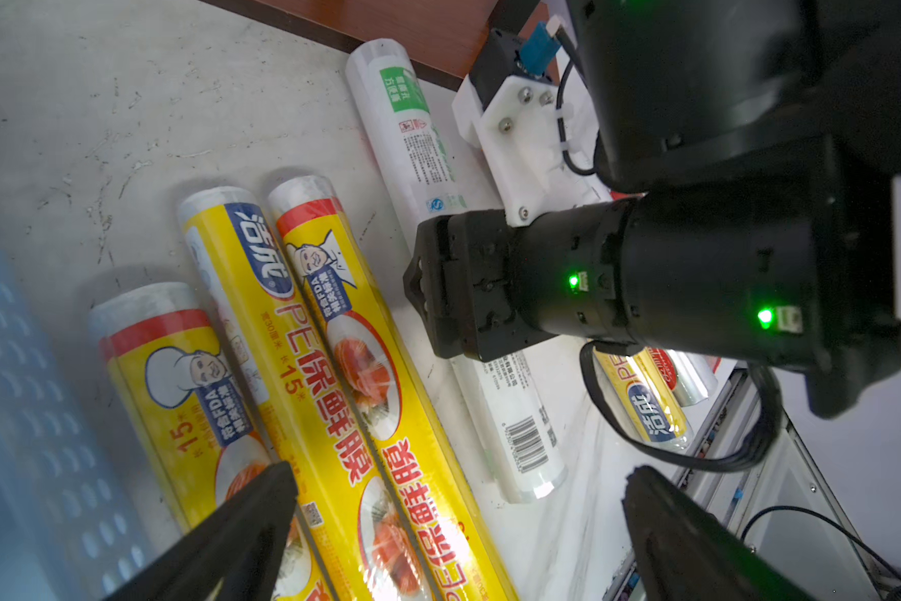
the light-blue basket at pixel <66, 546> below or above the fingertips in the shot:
below
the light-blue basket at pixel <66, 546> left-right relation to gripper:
left
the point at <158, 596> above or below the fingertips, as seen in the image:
below
